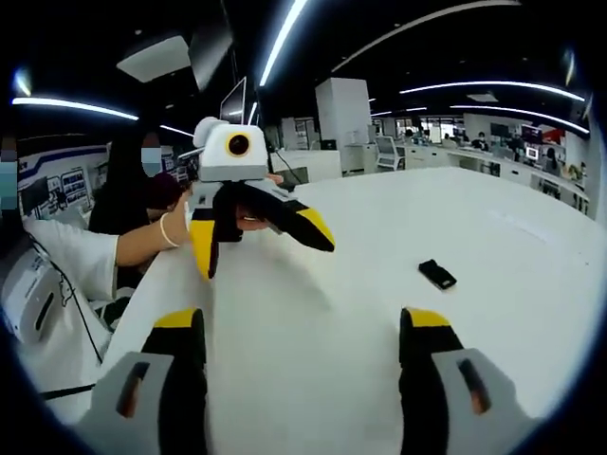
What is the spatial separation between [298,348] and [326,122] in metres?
5.358

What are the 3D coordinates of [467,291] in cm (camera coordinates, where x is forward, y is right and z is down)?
(12.6, 14.5, 5.8)

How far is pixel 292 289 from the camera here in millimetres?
176

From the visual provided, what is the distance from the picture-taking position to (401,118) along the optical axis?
4.650m

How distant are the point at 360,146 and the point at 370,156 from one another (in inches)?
23.83

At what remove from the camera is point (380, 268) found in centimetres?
18.5

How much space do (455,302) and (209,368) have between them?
0.639 ft

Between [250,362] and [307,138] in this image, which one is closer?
[250,362]

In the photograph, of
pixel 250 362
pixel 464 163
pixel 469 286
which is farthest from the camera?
pixel 464 163

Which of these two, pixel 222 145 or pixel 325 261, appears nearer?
pixel 222 145

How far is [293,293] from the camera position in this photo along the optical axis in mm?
171

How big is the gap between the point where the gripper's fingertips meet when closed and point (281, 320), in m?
0.037

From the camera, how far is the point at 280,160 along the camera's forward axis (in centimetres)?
198.6

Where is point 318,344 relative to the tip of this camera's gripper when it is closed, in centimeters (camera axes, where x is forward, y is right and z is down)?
(-0.9, -0.1, 2.5)

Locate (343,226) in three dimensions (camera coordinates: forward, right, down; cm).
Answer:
(28.7, 5.9, 0.0)

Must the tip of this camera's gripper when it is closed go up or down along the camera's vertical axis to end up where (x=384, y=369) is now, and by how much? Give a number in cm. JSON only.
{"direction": "down", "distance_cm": 3.2}

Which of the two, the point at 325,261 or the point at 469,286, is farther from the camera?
the point at 325,261

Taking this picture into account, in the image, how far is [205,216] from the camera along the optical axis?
15.2 cm

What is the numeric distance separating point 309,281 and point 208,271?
94mm

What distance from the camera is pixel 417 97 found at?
3.908 m

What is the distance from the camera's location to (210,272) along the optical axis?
13.4cm

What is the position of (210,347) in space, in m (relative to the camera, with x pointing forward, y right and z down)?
(0.118, -0.070, 0.091)

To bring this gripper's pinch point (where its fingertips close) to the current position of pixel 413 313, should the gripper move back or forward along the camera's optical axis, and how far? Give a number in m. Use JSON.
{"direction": "back", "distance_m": 0.036}

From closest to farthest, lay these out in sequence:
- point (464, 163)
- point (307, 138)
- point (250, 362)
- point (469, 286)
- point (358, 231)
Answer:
point (250, 362) → point (469, 286) → point (358, 231) → point (464, 163) → point (307, 138)

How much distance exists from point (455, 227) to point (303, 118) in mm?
5761

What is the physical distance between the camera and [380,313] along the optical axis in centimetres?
13.4

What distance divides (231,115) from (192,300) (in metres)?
0.812
